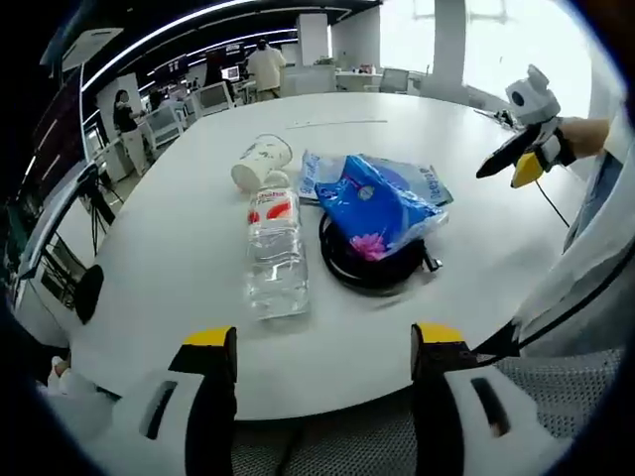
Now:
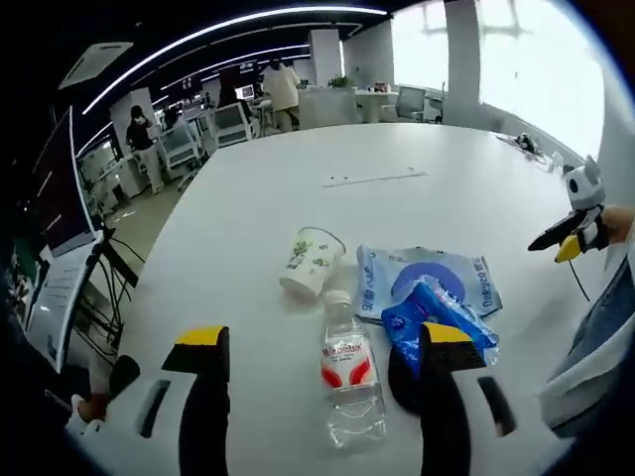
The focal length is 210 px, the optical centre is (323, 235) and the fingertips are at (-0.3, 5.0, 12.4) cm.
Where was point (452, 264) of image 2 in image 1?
[397, 168]
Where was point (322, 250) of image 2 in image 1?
[269, 147]
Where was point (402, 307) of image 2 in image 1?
[337, 184]
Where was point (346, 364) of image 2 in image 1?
[267, 204]
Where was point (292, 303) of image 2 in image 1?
[242, 196]
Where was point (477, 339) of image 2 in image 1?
[418, 210]
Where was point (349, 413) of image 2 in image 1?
[271, 274]
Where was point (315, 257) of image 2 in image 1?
[262, 150]
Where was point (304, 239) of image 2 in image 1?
[255, 142]
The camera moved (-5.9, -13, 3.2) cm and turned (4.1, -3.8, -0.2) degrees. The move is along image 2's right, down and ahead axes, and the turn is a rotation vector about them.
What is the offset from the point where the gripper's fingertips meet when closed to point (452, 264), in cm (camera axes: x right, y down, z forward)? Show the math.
Same point in image 1: (397, 168)
Lens distortion: too large to triangulate
Depth by eye ≈ 27.9 cm
Right of the camera ≈ 20.0 cm
Down from the camera ≈ 4.5 cm
From the fingertips = (right, down, depth) - fingertips = (20.0, 4.5, 27.9) - (-0.3, 5.0, 12.4) = (20.3, -0.5, 15.5) cm
Would the fingertips close on that exact spot? no
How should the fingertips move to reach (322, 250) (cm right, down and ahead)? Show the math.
Same point in image 1: (269, 147)
Lens distortion: too large to triangulate
Depth by eye ≈ 26.6 cm
Right of the camera = (x - centre x) × depth / focal length = (322 - 323) × 26.6 / 210 = -0.1 cm
Down from the camera = (y - centre y) × depth / focal length = (250 - 235) × 26.6 / 210 = 1.9 cm
From the fingertips = (right, down, depth) - fingertips = (-0.1, 1.9, 26.6) - (-0.3, 5.0, 12.4) = (0.2, -3.1, 14.2) cm
Would the fingertips close on that exact spot? no
